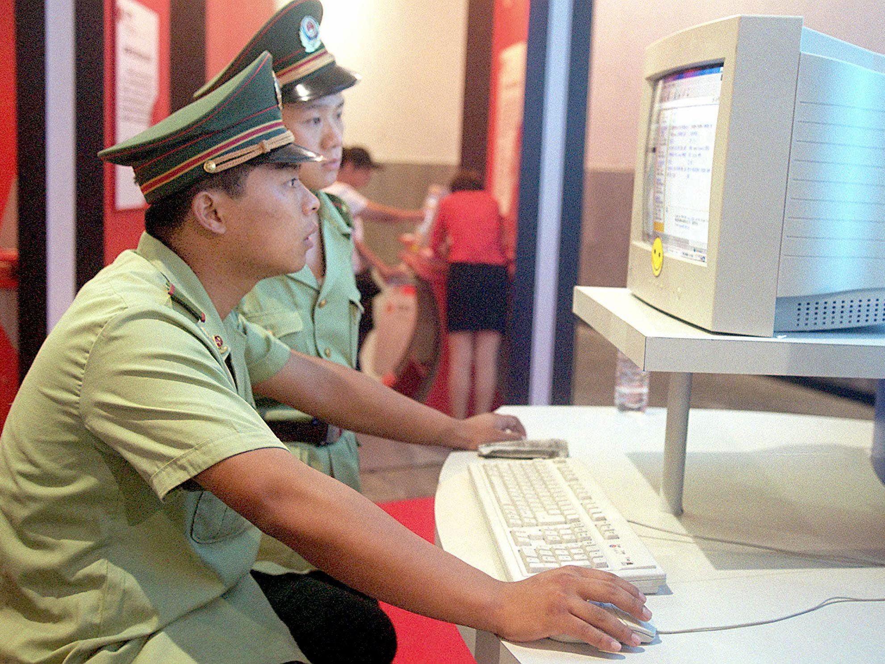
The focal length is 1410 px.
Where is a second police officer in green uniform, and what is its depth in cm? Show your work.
Pixel: (310, 301)
Endpoints: (301, 0), (319, 642)
Apparent span = √((319 - 301)² + (642 - 0)²) = 642 px
True span ≈ 105.3 cm
Depth = focal length · true span / apparent span = 1410 · 105.3 / 642 = 231.3 cm
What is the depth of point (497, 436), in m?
2.270
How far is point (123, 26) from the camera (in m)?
3.422
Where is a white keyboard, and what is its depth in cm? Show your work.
Pixel: (559, 521)
Endpoints: (471, 475), (665, 578)
Apparent span = √((665 - 471)² + (578 - 475)²) = 220 px
True span ≈ 29.4 cm
Depth = focal length · true span / apparent span = 1410 · 29.4 / 220 = 188.4 cm
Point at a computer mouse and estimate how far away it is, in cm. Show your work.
Pixel: (624, 618)
Endpoints: (550, 636), (652, 624)
Apparent span = √((652 - 550)² + (636 - 624)²) = 103 px
True span ≈ 12.1 cm
Depth = focal length · true span / apparent span = 1410 · 12.1 / 103 = 165.6 cm
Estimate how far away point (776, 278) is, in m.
1.860
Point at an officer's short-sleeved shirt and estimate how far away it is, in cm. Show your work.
Pixel: (313, 337)
Endpoints: (300, 568), (321, 194)
Apparent span = √((321 - 300)² + (568 - 194)²) = 375 px
True span ≈ 61.9 cm
Depth = focal length · true span / apparent span = 1410 · 61.9 / 375 = 232.7 cm
